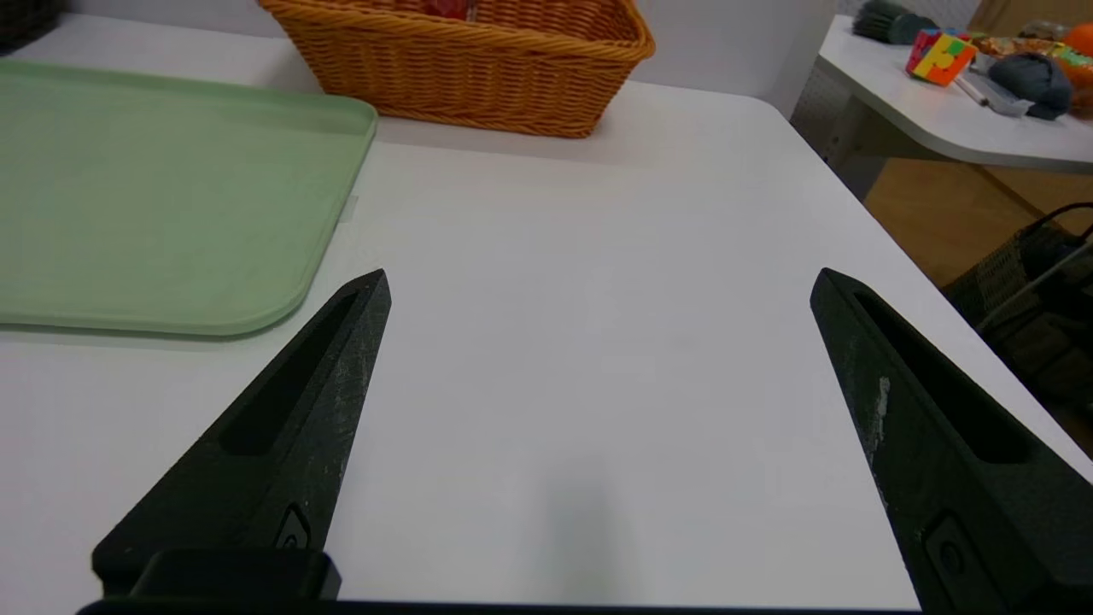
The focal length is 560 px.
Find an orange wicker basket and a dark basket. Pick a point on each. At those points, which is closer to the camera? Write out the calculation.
Orange wicker basket: pixel (522, 71), depth ≈ 41.3 cm
Dark basket: pixel (1022, 295), depth ≈ 109.8 cm
Depths: 41.3 < 109.8
Closer: orange wicker basket
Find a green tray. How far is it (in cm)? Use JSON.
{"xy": [176, 178], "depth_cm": 34.4}
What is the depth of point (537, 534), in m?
0.209
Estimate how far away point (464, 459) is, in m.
0.228
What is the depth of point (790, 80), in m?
0.623
